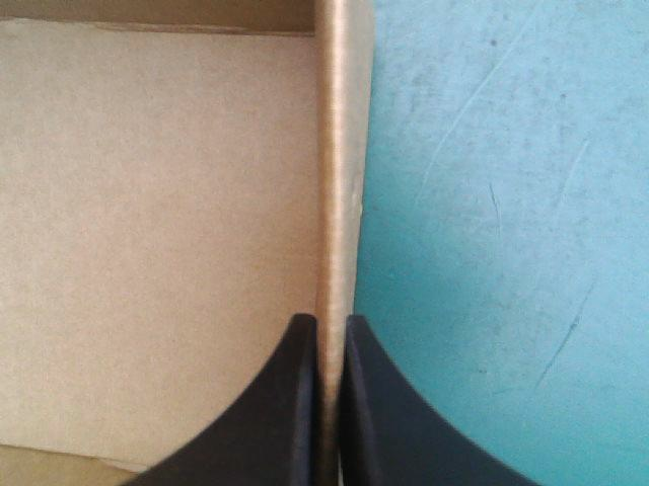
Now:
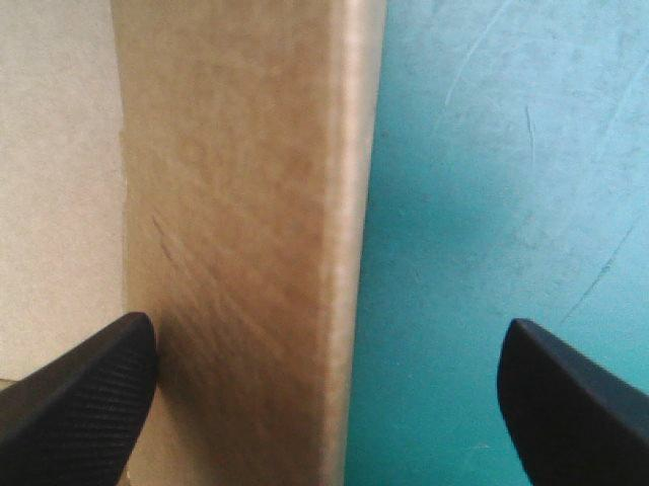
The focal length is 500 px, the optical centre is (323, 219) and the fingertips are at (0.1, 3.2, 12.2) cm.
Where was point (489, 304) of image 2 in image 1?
[472, 362]
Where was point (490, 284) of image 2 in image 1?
[472, 341]
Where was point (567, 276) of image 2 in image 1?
[540, 334]
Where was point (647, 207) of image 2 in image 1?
[602, 269]
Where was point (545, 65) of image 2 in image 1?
[502, 151]
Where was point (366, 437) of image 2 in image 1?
out of view
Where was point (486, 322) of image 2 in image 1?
[470, 381]
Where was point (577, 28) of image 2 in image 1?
[525, 123]
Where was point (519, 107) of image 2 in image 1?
[484, 185]
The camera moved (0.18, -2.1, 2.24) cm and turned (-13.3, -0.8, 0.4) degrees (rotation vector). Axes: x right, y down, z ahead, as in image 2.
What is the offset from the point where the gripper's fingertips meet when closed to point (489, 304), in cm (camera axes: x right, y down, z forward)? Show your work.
In image 1: (472, 362)
Lens distortion: small
With the camera's turn undone = (472, 362) rotated by (13.3, 0.8, -0.4) degrees = (474, 242)
Parallax in y = 242 - 304 = -62 px
Pixels from centre = 242 - 219 = 23 px
Depth = (focal length · move down - pixels from centre · move ahead) / parallax = (500 · (-2.1) - 23 · 2.24) / (-62) = (-1050 - 51.52) / (-62) = -1101.52 / (-62) = 17.8 cm
Right of the camera = (x - centre x) · depth / focal length = (489 - 323) · 17.8 / 500 = 5.9 cm
Down from the camera = (y - centre y) · depth / focal length = (304 - 219) · 17.8 / 500 = 3.0 cm
Offset = (right, down, depth) - fingertips = (5.9, 3.0, 17.8) - (0.1, 3.2, 12.2) = (5.8, -0.2, 5.6) cm
Would the fingertips close on that exact spot? no
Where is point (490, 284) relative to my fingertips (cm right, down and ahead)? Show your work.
In image 1: (472, 341)
Lens distortion: small
With the camera's turn undone = (472, 341) rotated by (13.3, 0.8, -0.4) degrees = (476, 222)
Parallax in y = 222 - 284 = -62 px
Pixels from centre = 222 - 219 = 3 px
Depth = (focal length · move down - pixels from centre · move ahead) / parallax = (500 · (-2.1) - 3 · 2.24) / (-62) = (-1050 - 6.72) / (-62) = -1056.72 / (-62) = 17.0 cm
Right of the camera = (x - centre x) · depth / focal length = (490 - 323) · 17.0 / 500 = 5.7 cm
Down from the camera = (y - centre y) · depth / focal length = (284 - 219) · 17.0 / 500 = 2.2 cm
Offset = (right, down, depth) - fingertips = (5.7, 2.2, 17.0) - (0.1, 3.2, 12.2) = (5.6, -1.0, 4.8) cm
Would the fingertips close on that exact spot? no
